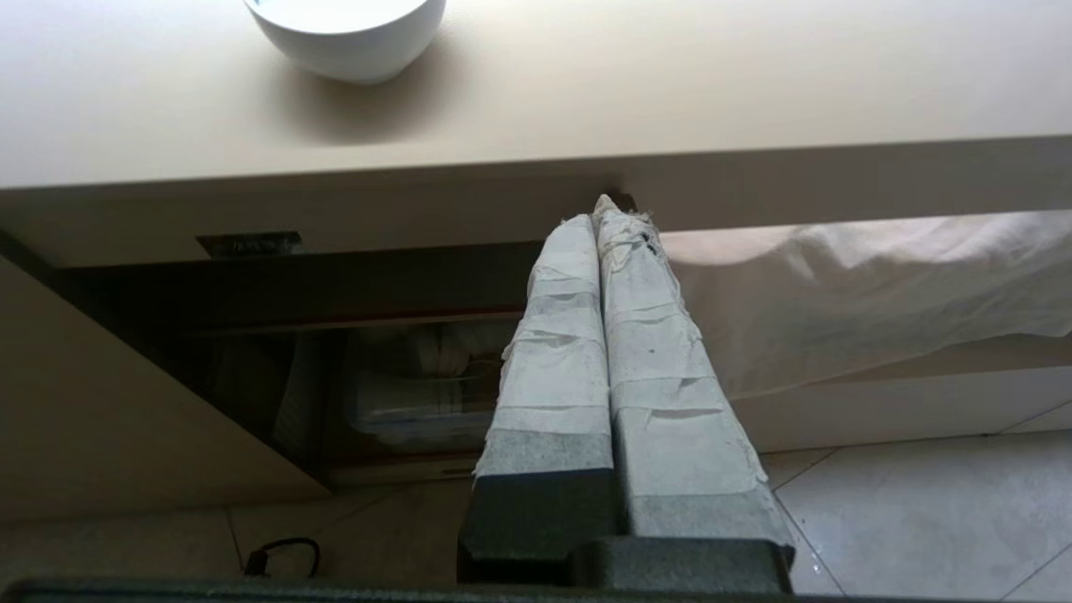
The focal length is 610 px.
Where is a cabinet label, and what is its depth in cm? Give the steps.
Location: (251, 244)
Opposite edges: (202, 248), (302, 242)
Size in pixels = √((302 - 202)² + (248 - 242)²) = 100 px
Real size ≈ 6.6 cm
Depth = focal length × real size / size in pixels = 610 × 6.6 / 100 = 40.3 cm
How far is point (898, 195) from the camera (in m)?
0.40
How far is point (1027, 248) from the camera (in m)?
0.68
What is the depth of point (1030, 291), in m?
0.74
